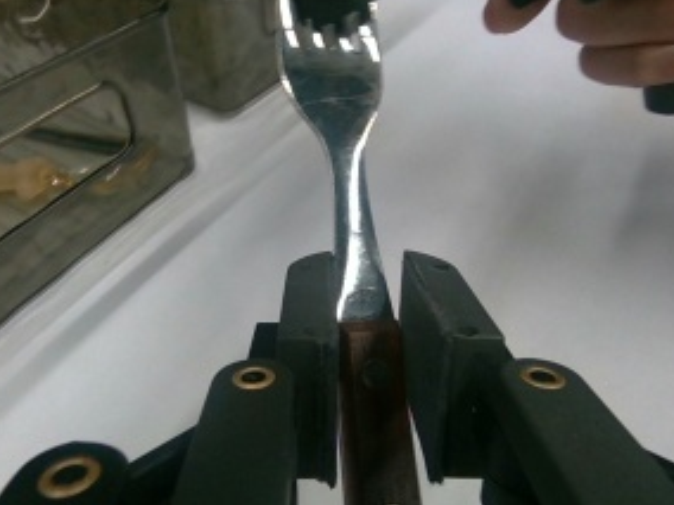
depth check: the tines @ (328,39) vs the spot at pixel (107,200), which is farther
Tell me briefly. The spot at pixel (107,200), it's more distant.
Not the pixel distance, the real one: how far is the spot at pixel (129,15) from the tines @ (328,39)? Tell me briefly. roughly 13.5 centimeters
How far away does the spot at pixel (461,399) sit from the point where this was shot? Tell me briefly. It's 7.7 centimeters away.
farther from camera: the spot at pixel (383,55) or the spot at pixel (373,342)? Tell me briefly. The spot at pixel (383,55) is the farther one.
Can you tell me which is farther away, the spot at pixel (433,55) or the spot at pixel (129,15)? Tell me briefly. The more distant is the spot at pixel (433,55).
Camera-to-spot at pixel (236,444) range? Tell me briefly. Around 5.6 centimeters.
